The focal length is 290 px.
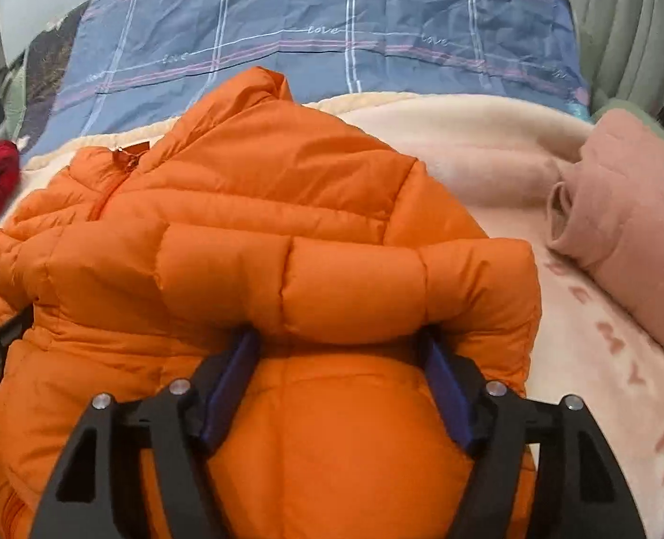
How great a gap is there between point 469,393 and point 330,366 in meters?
0.045

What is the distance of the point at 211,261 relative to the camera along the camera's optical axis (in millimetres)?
91

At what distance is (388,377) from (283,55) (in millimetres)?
628

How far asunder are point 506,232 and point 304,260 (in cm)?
19.7

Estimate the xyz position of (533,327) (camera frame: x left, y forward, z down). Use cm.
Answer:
(-7.7, 9.1, 2.3)

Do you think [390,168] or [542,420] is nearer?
[542,420]

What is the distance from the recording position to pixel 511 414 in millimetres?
61

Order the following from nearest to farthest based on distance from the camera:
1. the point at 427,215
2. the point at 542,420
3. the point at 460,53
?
the point at 542,420
the point at 427,215
the point at 460,53

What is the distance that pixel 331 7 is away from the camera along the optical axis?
1.523 feet

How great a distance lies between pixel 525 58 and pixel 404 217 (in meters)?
0.751

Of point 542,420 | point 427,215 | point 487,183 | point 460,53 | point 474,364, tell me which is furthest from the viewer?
point 460,53

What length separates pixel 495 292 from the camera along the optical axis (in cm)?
8.7

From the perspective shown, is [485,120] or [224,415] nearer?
[224,415]

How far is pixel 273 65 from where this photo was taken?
1.569ft

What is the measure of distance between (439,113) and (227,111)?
0.795 ft

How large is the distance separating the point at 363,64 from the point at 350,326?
1.857 ft

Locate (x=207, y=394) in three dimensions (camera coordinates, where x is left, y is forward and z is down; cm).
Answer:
(3.5, 7.2, 3.5)

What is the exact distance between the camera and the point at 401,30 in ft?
1.558

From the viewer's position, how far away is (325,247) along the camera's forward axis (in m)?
0.098

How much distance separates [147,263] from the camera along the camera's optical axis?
0.090 meters

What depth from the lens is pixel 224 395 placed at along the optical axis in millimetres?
76

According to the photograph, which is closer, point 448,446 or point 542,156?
point 448,446

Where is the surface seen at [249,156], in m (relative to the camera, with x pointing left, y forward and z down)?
(0.039, 0.128, -0.053)
